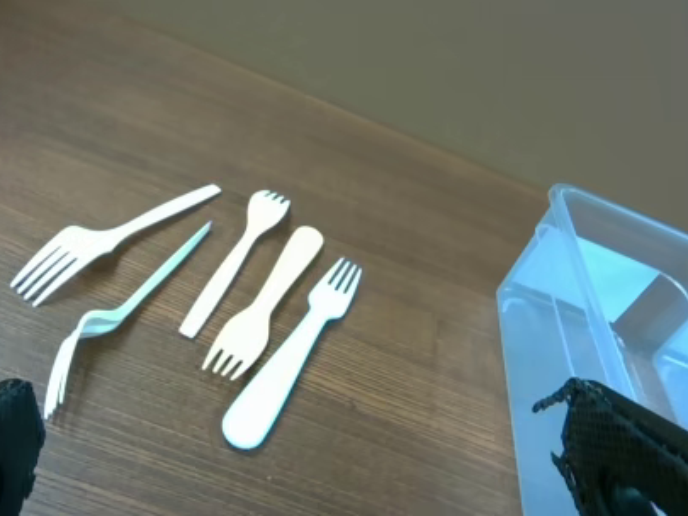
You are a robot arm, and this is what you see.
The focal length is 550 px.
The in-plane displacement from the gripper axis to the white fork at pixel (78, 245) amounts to 0.13 metres to the left and 0.08 metres down.
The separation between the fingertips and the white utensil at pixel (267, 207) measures 0.32 metres.
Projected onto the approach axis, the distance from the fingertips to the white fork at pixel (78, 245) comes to 0.20 metres.
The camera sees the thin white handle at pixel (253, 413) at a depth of 0.28 metres.
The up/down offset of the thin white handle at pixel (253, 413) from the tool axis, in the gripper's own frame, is 0.14 metres down.
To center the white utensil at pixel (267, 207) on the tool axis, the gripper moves 0.03 metres to the left and 0.11 metres down.
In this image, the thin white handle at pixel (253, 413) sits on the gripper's left.
